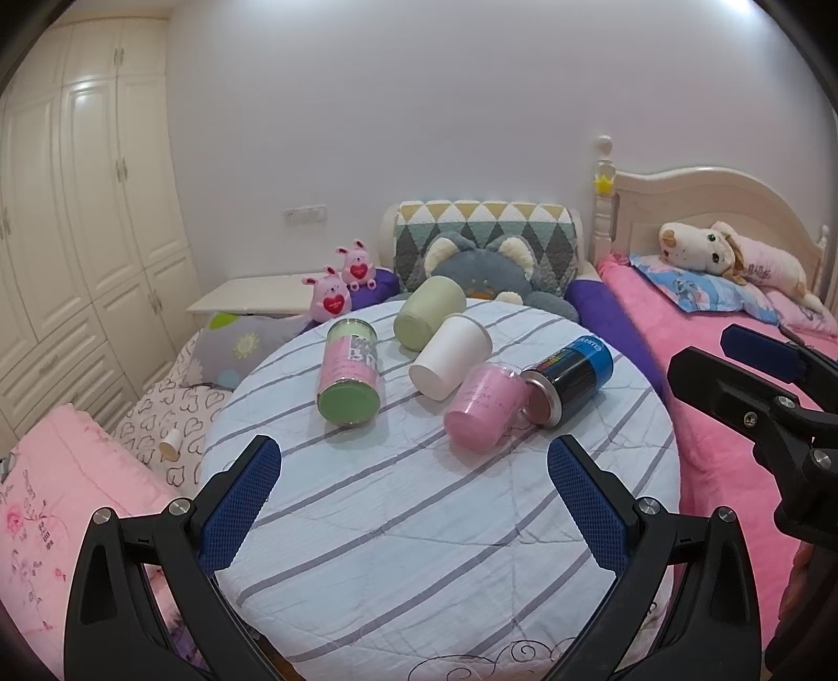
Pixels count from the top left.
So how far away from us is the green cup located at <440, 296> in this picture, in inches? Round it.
18

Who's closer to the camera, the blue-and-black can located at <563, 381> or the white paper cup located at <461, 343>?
blue-and-black can

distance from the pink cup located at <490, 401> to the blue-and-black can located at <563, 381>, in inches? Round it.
3

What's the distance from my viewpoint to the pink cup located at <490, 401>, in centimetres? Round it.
28

